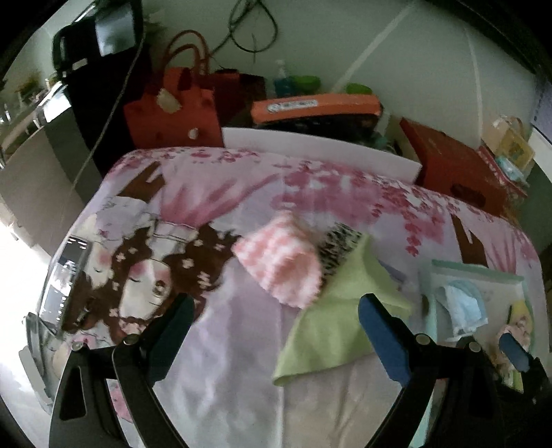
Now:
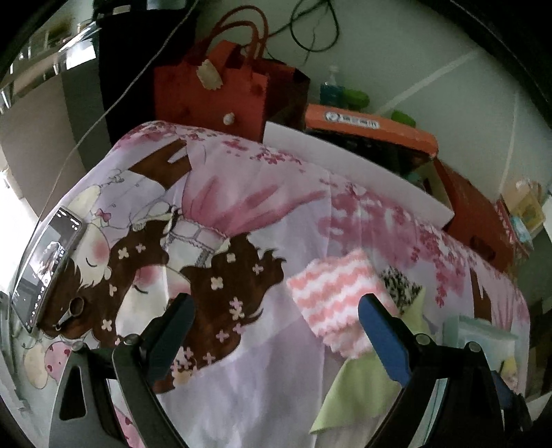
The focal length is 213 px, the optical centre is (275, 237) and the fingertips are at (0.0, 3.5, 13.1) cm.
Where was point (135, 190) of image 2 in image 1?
[124, 210]
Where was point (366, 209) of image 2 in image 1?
[320, 180]
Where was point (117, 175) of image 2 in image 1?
[109, 202]
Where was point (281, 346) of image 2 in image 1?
[240, 304]
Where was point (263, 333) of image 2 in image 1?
[225, 296]
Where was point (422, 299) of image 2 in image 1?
[364, 244]
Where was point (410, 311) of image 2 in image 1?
[352, 256]
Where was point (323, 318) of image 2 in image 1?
[262, 272]
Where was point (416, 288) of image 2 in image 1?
[359, 235]
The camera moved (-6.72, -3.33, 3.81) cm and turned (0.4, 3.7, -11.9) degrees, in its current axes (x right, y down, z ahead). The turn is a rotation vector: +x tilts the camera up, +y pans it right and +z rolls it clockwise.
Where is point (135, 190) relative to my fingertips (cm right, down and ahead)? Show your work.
Match in image 1: (124, 210)
Lens distortion: too large to triangulate
Depth by eye ~ 22.0 cm
Right of the camera ~ -17.5 cm
Down from the camera ~ -5.8 cm
Offset = (right, down, depth) - fingertips = (-17.5, -5.8, 22.0) - (0.0, 3.5, 13.1) = (-17.5, -9.3, 8.9) cm
Between the fingers? no
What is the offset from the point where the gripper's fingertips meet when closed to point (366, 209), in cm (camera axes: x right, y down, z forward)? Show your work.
Match in image 1: (320, 180)
Lens distortion: too large to triangulate
Depth by eye ~ 29.5 cm
Right of the camera ~ 13.7 cm
Down from the camera ~ -4.2 cm
Offset = (right, down, depth) - fingertips = (13.7, -4.2, 29.5) - (0.0, 3.5, 13.1) = (13.7, -7.7, 16.4) cm
Between the fingers? no
